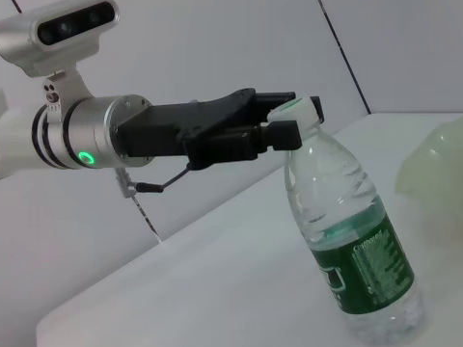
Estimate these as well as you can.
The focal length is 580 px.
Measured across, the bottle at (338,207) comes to 6 centimeters.
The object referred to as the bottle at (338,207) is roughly 19 centimeters long.
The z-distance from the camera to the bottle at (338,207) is 39 centimeters.
